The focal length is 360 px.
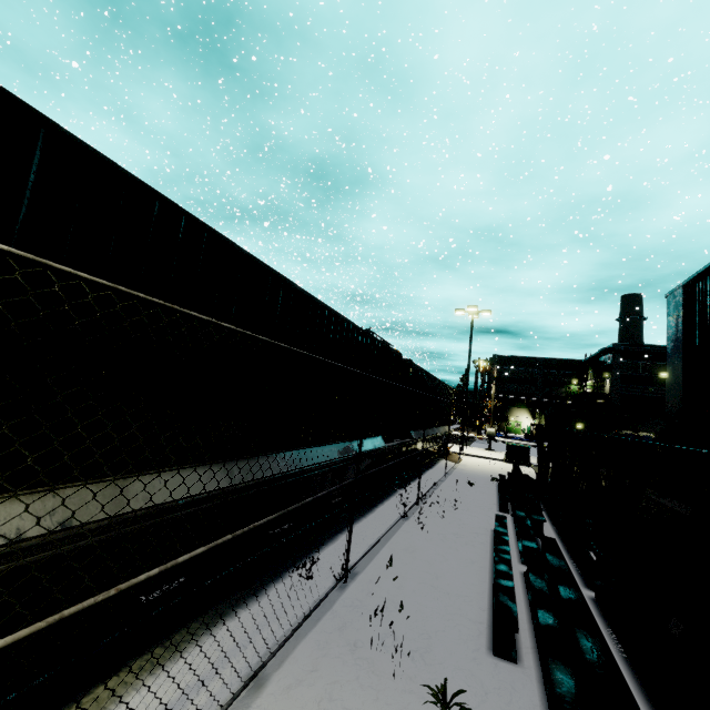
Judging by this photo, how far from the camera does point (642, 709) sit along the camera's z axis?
3.52m

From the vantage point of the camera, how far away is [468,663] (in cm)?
386

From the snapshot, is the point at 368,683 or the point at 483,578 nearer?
the point at 368,683

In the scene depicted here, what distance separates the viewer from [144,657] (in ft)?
10.3

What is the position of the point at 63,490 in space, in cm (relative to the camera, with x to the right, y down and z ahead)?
(-201, 94, 245)

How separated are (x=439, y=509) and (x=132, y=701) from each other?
829cm

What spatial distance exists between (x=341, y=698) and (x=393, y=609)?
1655 mm

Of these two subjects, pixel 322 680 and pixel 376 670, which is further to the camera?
pixel 376 670

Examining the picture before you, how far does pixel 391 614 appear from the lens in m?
4.61

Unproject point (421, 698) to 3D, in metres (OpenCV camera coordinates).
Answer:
(0.62, 3.22, 3.33)

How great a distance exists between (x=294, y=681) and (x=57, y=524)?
2.62 m

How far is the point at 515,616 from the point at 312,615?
242cm

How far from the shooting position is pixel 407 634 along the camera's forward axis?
4.24 metres

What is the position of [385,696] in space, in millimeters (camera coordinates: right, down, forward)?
(283, 3168, 3297)

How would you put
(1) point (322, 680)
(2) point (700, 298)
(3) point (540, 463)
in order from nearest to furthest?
(1) point (322, 680)
(2) point (700, 298)
(3) point (540, 463)

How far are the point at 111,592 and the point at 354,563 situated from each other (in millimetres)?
4615

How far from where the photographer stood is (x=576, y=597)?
4.20m

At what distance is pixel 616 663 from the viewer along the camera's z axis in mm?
3078

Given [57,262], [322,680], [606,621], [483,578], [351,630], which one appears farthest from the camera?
[483,578]

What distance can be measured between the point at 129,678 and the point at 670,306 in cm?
1307

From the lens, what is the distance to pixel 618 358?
49812 millimetres

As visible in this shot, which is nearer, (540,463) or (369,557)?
(369,557)

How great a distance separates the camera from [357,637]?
4066 millimetres
